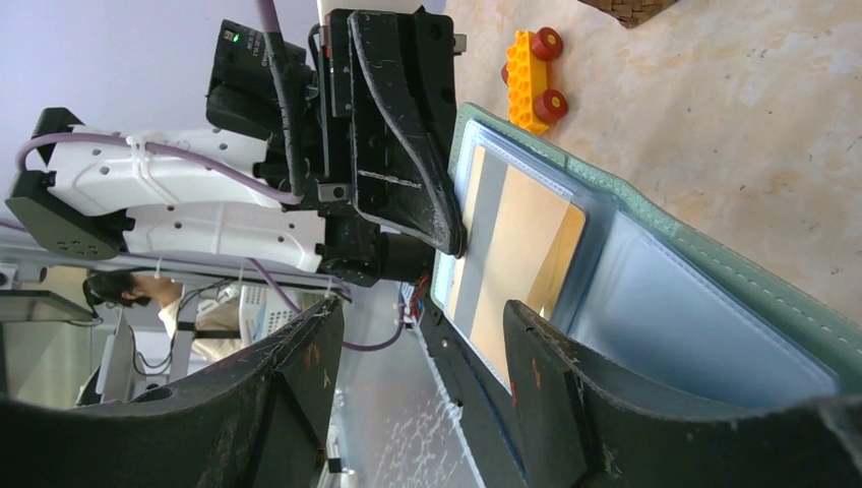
the green cover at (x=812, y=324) lateral side relative to the gripper = right
